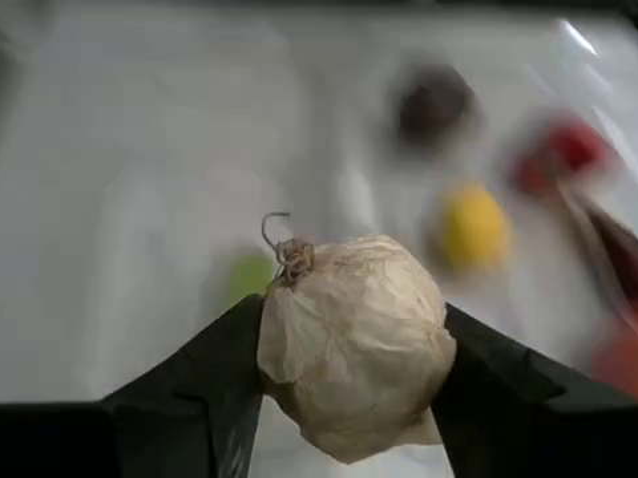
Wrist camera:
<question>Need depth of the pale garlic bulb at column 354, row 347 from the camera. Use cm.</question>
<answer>7.9</answer>
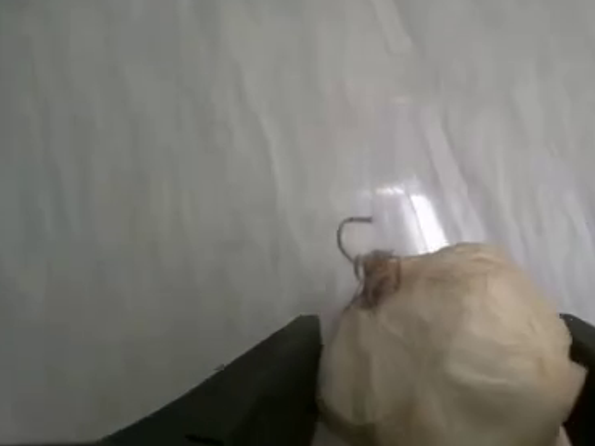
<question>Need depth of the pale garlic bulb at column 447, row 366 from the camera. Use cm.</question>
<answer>7.7</answer>
